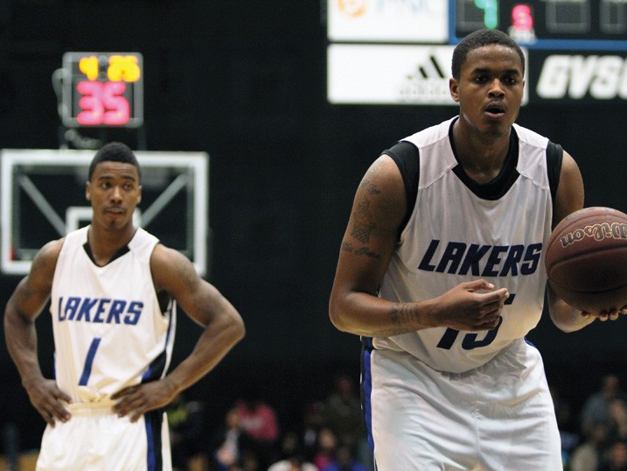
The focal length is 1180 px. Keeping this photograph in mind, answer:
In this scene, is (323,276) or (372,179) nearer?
(372,179)

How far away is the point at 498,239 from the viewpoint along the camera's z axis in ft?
12.2

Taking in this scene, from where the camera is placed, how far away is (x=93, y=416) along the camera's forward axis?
4.66 m

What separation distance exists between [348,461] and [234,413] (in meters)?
1.63

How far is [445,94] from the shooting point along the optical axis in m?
10.2

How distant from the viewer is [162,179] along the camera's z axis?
36.3ft

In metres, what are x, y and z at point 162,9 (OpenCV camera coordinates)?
(-1.53, -2.29, 11.93)

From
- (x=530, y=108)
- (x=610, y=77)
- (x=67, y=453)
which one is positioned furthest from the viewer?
(x=530, y=108)

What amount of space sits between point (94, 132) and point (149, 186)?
2.39 ft

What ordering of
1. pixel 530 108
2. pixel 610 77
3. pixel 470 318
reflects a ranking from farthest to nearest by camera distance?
pixel 530 108 > pixel 610 77 > pixel 470 318

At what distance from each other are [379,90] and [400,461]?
6.89 meters

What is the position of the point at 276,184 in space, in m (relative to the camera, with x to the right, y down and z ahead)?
(-0.39, -0.54, 12.34)

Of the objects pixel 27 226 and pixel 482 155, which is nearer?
pixel 482 155

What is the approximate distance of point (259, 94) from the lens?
39.9ft

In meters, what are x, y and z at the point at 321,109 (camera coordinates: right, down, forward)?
(0.08, -1.31, 12.27)

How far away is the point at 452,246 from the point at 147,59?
28.0 feet

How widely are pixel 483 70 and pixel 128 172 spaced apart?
192cm

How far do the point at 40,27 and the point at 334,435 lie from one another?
5.15 m

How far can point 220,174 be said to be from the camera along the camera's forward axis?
12301mm

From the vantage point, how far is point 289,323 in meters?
12.4

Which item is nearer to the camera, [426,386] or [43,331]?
[426,386]

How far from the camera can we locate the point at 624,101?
33.7 feet

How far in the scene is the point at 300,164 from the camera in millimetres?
12260
